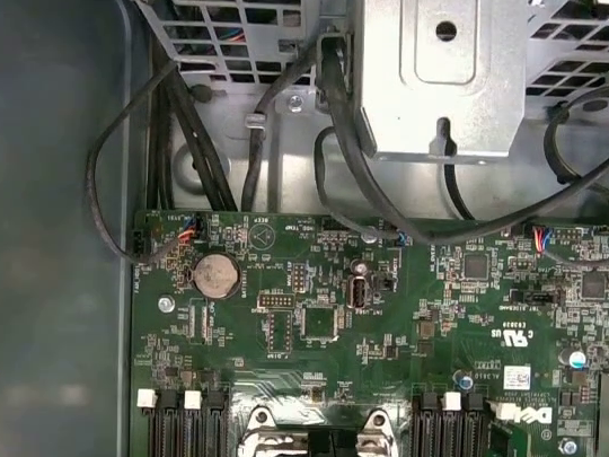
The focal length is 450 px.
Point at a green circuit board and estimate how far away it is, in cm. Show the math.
Pixel: (316, 339)
Edge pixels: (132, 364), (598, 379)
Apparent size = √((598 − 132)² + (379 − 364)²) = 466 px
Real size ≈ 22.4 cm
Distance from the camera = focal length × real size ÷ apparent size = 450 × 22.4 ÷ 466 = 21.6 cm
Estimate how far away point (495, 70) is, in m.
0.129
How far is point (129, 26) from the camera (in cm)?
19.8
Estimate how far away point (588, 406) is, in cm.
21.5
